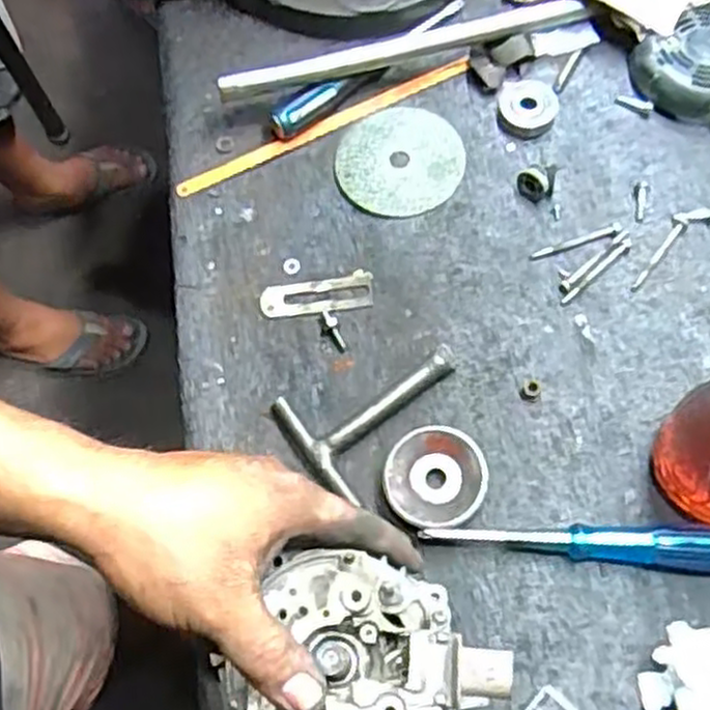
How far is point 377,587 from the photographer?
1.273 feet

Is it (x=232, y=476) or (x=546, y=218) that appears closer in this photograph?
(x=232, y=476)

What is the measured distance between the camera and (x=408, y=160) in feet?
2.090

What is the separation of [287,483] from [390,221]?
29.4cm

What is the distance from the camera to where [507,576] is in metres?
0.517

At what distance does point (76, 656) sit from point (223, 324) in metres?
0.354

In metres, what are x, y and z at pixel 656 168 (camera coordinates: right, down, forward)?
(0.236, -0.146, 0.627)

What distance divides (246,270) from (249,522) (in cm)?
29.2

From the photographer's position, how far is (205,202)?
25.04 inches

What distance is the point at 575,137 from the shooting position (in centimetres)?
64.0

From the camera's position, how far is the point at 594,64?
2.173 feet

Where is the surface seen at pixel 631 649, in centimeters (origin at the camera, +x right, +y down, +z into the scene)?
(16.9, 17.9, 49.5)

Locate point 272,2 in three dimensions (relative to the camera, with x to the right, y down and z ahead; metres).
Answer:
(-0.070, -0.296, 0.668)

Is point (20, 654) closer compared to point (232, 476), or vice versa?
point (232, 476)

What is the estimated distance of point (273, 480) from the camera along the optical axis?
38.6cm

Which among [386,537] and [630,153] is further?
[630,153]

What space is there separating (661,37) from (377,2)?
0.231 meters

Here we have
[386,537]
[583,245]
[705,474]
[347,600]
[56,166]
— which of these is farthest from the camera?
[56,166]

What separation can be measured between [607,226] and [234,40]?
0.349 meters

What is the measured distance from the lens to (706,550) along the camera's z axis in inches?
19.34

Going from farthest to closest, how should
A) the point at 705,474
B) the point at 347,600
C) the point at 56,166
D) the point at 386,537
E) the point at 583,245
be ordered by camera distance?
the point at 56,166 > the point at 583,245 > the point at 705,474 > the point at 386,537 > the point at 347,600

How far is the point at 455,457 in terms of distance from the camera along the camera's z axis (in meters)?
0.540

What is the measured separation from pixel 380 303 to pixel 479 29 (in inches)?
9.69
